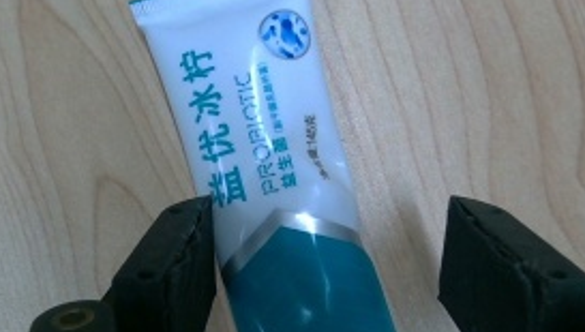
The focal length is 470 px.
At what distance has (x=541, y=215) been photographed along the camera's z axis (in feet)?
0.403

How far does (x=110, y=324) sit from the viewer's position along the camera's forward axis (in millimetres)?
61

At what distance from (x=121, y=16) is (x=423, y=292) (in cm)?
10.8

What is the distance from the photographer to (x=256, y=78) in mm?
109

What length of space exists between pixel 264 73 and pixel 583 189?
0.296 ft

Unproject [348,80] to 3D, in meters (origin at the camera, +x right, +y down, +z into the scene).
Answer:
(0.015, -0.023, 0.126)

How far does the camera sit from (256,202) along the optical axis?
0.104 meters

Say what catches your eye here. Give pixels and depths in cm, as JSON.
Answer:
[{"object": "toothpaste tube", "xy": [292, 223], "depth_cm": 10.4}]

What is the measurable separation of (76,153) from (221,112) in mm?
44

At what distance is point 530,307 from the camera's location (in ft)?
0.220

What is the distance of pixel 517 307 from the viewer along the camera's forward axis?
7.0cm

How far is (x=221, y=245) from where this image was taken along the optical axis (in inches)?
4.14

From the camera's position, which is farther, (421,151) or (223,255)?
(421,151)

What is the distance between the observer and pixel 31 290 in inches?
4.58

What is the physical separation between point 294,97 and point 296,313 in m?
0.049

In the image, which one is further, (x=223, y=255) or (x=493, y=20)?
(x=493, y=20)

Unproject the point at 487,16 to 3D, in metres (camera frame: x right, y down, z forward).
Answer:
(0.053, -0.041, 0.130)

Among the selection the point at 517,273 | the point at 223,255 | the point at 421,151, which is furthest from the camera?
the point at 421,151
